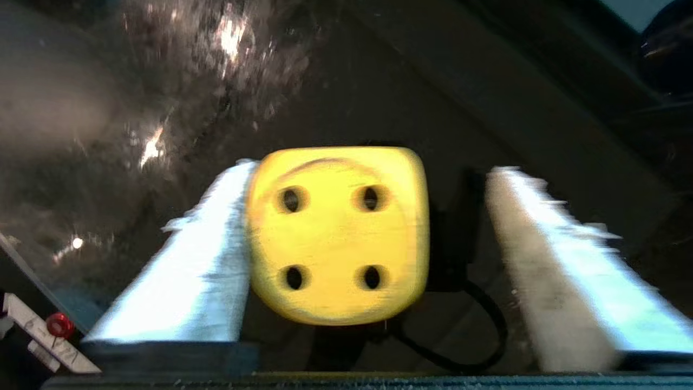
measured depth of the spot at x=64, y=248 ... 0.14 metres
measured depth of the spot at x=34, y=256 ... 0.14 metres
